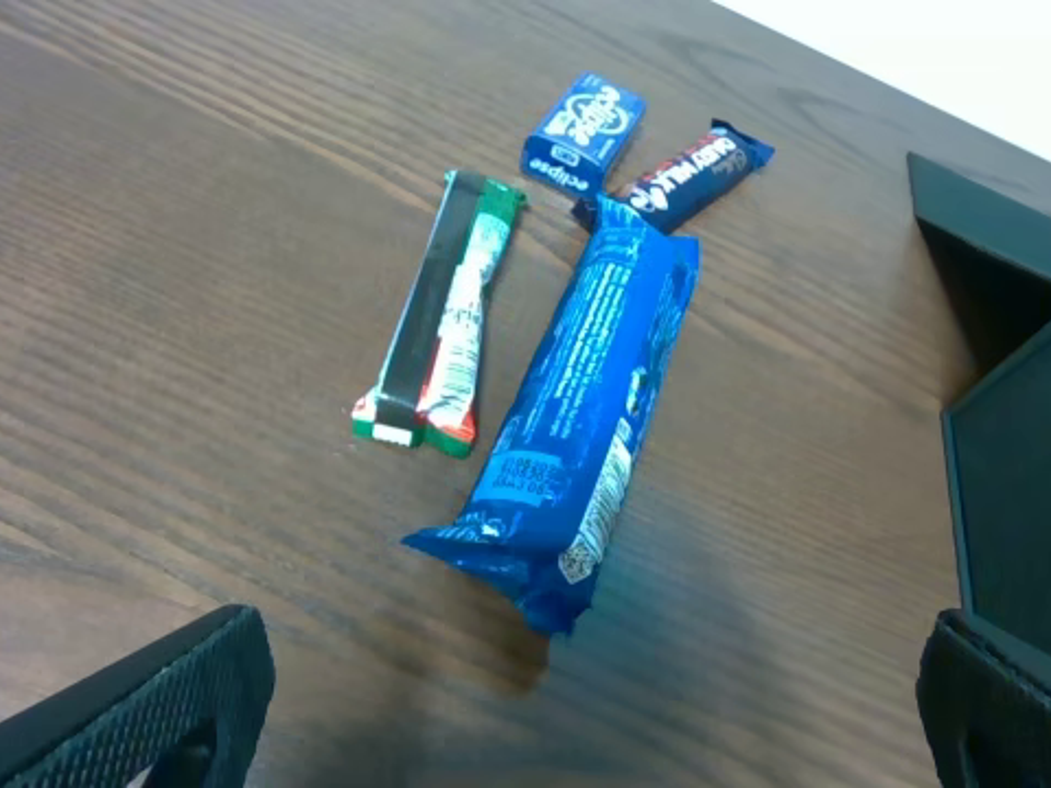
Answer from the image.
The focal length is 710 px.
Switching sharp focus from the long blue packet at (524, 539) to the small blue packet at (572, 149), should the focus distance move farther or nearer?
farther

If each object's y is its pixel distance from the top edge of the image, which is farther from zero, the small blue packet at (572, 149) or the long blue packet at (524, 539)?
the long blue packet

